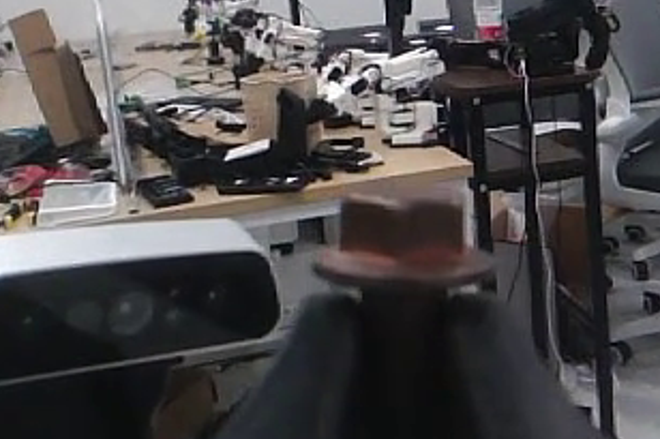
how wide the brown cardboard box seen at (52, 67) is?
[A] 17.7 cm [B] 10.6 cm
[B] 10.6 cm
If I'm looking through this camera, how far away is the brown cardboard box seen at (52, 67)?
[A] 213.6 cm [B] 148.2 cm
[A] 213.6 cm
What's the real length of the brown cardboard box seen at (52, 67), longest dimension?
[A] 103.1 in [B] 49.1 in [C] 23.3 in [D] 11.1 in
[D] 11.1 in
